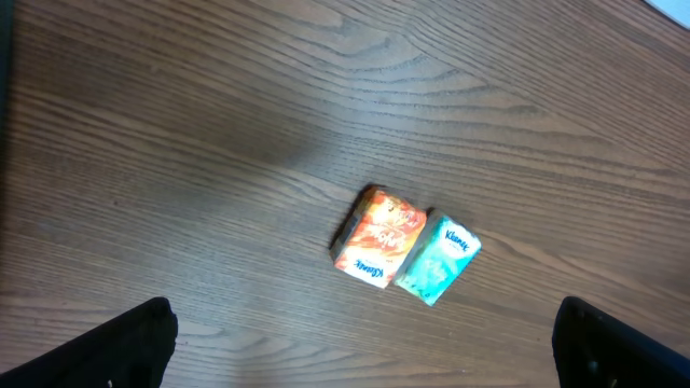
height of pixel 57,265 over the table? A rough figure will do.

Approximately 0 cm

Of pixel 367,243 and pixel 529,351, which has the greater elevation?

Pixel 367,243

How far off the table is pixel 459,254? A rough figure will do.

Approximately 3 cm

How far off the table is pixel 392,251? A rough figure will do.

Approximately 3 cm

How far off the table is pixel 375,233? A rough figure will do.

Approximately 3 cm

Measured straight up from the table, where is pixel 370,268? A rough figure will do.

Approximately 3 cm

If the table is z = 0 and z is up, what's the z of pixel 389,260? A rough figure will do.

Approximately 3 cm

